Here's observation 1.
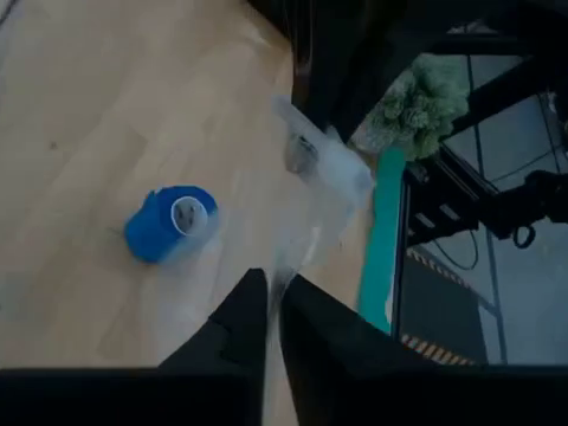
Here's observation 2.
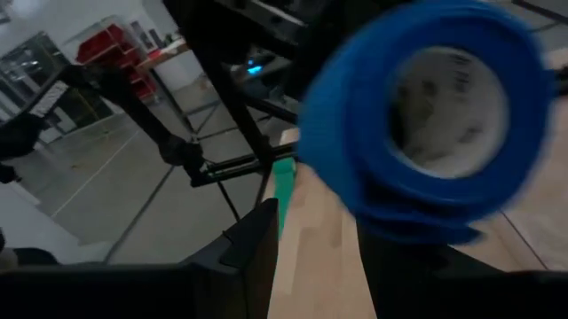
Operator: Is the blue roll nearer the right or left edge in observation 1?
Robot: left
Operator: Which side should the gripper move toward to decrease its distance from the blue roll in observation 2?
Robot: right
